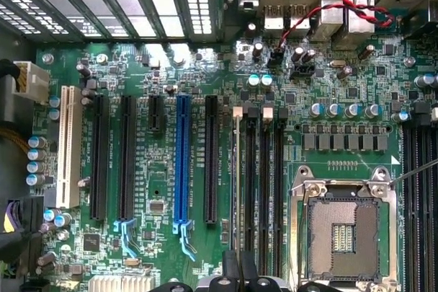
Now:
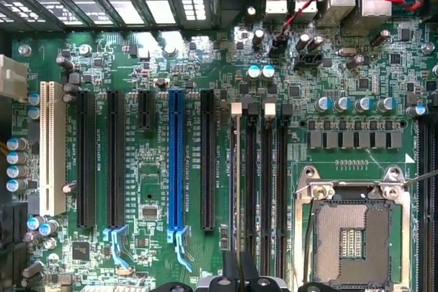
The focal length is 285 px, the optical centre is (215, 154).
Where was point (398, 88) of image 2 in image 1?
[384, 96]
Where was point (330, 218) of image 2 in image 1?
[323, 214]
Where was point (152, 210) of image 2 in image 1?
[159, 204]
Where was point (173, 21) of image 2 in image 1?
[182, 35]
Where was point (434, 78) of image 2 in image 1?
[416, 88]
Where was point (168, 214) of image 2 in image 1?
[174, 209]
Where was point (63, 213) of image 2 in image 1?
[76, 207]
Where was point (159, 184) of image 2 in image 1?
[166, 181]
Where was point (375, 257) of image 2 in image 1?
[365, 251]
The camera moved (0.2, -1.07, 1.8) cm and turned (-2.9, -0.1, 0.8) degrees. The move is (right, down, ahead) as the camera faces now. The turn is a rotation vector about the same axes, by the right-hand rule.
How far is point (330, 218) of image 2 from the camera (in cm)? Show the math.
In image 1: (323, 214)
Lens distortion: small
With the camera's turn undone = (323, 214) rotated by (2.9, 0.1, -0.8) degrees = (323, 198)
Shift in y = 198 − 218 = -20 px
Pixels from centre = 198 − 154 = 44 px
Depth = (focal length × move down − pixels from centre × move ahead) / shift = (285 × (-1.07) − 44 × 1.8) / (-20) = (-304.95 − 79.2) / (-20) = -384.15 / (-20) = 19.2 cm
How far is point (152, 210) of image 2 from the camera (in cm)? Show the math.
In image 1: (159, 204)
Lens distortion: small
With the camera's turn undone = (159, 204) rotated by (2.9, 0.1, -0.8) degrees = (161, 190)
Shift in y = 190 − 210 = -20 px
Pixels from centre = 190 − 154 = 36 px
Depth = (focal length × move down − pixels from centre × move ahead) / shift = (285 × (-1.07) − 36 × 1.8) / (-20) = (-304.95 − 64.8) / (-20) = -369.75 / (-20) = 18.5 cm
